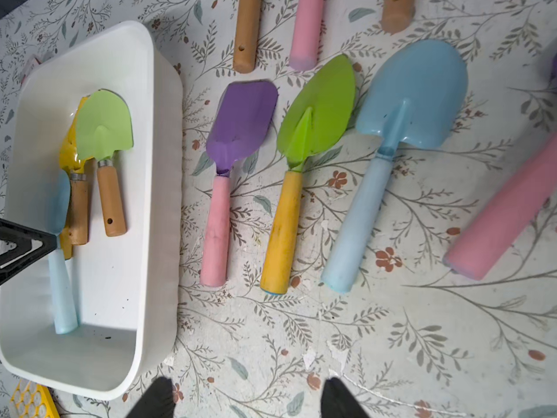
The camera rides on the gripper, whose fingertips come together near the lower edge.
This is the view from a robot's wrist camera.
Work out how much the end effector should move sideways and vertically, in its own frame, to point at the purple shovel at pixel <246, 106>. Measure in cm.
0.5 centimetres to the left and 5.5 centimetres up
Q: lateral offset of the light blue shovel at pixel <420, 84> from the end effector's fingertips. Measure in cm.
13.0 centimetres to the right
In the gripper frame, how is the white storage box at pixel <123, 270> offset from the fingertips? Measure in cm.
15.8 centimetres to the left, 12.2 centimetres down and 24.2 centimetres forward
